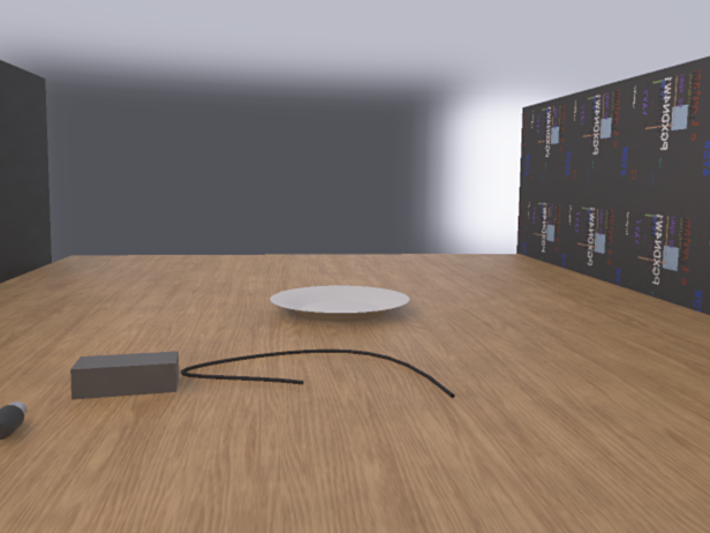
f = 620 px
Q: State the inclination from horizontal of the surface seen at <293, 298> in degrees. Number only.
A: 21
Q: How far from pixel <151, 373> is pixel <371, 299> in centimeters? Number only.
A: 39.9
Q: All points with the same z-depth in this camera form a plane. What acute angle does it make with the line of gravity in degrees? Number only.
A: 8
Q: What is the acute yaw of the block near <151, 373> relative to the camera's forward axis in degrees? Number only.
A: 78
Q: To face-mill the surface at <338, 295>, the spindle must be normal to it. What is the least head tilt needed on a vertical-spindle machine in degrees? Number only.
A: 18
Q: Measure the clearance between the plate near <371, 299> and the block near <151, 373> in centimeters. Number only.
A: 21.1
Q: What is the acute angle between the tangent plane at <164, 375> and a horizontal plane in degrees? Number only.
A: 90
